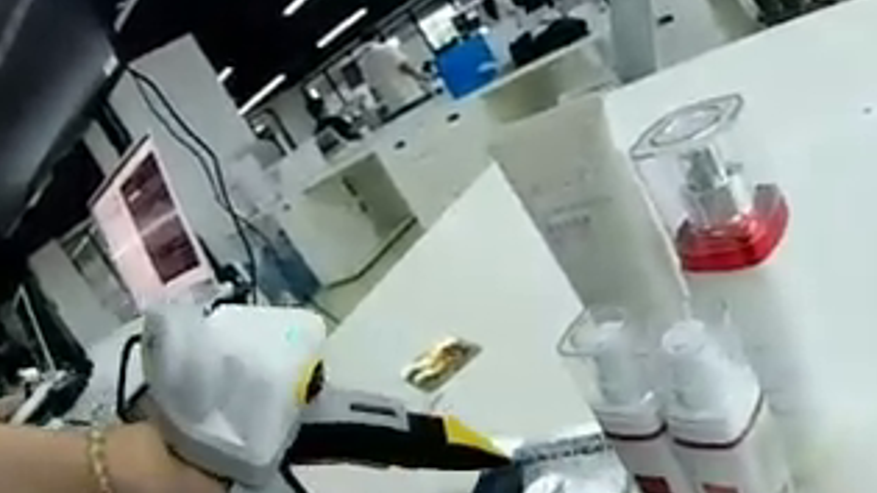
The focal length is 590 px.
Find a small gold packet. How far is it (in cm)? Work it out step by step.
Position in the image: (441, 360)
Opposite edges: (413, 386), (466, 340)
Size in pixels = sqrt((466 - 413)^2 + (386 - 340)^2) = 70 px
Physical size: about 6.5 cm
Depth = focal length * physical size / size in pixels = 590 * 6.5 / 70 = 54.8 cm
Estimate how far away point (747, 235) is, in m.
0.181
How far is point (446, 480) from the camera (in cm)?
38.2
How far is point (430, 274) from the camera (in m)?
0.791
